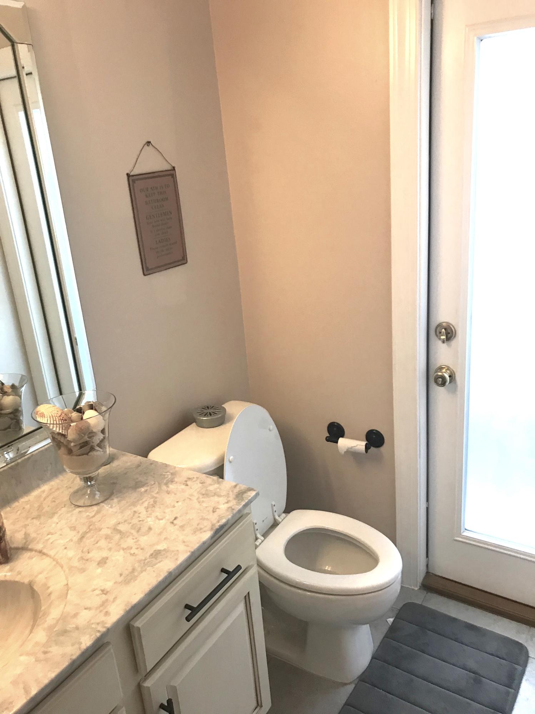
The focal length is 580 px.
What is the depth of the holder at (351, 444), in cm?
206.5
